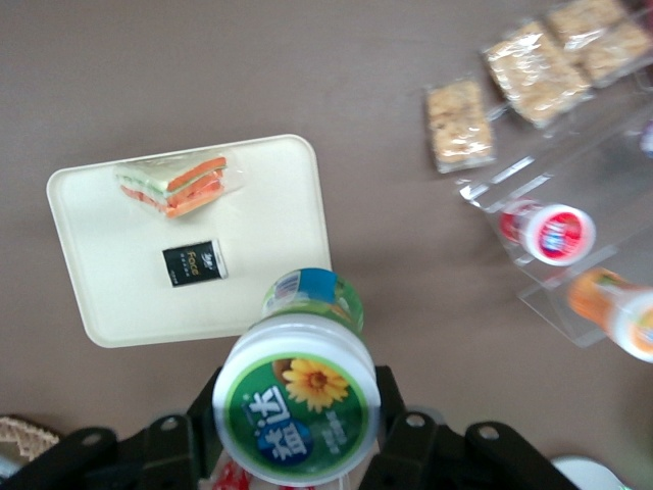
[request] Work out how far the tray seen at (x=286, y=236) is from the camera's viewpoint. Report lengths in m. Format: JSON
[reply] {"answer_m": 0.54}
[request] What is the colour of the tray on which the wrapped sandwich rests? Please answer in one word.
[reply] White
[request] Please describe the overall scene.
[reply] The photograph looks down on a grey-brown surface, with a black gripper at the lower edge holding a container whose green lid label shows a yellow flower. To the left, a white tray carries a wrapped sandwich and a small dark packet. To the right are several clear-wrapped, light brown food blocks and a transparent holder with further containers, including one with a pink and white lid and one that is orange and white.
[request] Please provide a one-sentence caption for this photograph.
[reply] A black gripper holds a white and green container near a tray bearing a wrapped sandwich and a small dark packet.
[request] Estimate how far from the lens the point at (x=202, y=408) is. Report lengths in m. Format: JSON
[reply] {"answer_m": 0.11}
